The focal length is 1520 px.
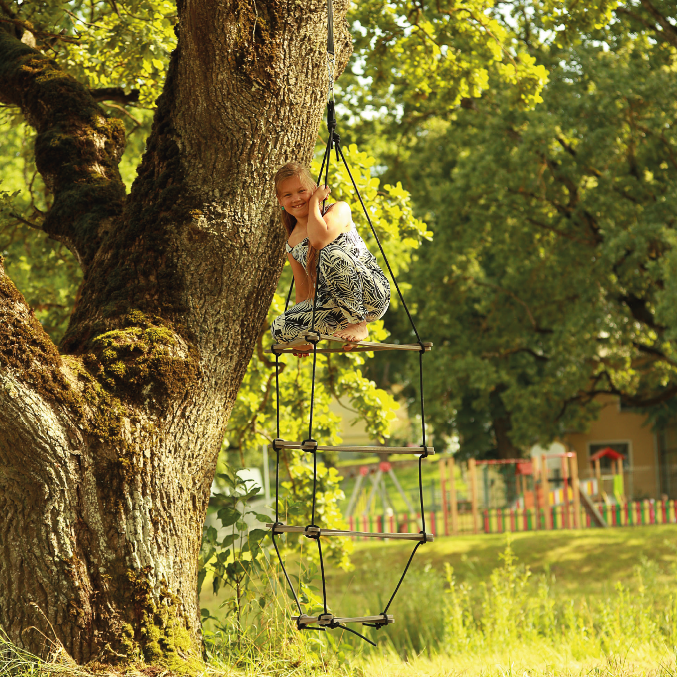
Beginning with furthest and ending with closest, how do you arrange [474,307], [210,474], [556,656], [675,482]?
[675,482] → [474,307] → [556,656] → [210,474]

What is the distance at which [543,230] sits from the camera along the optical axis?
1350 inches

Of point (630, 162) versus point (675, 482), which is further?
point (675, 482)

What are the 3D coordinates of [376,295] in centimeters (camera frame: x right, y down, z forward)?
(20, -22, 778)

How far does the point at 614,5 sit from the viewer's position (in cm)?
1476

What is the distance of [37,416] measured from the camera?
7.27 m

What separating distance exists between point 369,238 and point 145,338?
28.8 feet

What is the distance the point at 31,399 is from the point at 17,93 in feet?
13.8

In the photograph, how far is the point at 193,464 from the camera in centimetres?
834

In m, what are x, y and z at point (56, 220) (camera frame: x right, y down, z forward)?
(-1.84, -0.77, 9.90)

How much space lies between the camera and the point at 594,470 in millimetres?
52062

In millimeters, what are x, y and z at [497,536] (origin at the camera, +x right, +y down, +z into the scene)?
(3627, 4508, 34719)

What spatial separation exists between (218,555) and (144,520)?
7.56ft

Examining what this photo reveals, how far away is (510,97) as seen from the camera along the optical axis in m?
17.3

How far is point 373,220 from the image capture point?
14219 millimetres

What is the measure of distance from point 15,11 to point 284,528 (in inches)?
277

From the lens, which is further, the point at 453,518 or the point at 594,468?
the point at 594,468

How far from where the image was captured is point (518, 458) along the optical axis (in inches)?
1964

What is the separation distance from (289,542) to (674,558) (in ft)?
44.4

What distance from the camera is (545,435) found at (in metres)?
36.5

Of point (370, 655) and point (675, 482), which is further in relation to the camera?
point (675, 482)

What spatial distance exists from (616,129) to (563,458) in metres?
18.5

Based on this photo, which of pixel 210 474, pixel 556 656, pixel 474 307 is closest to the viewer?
pixel 210 474
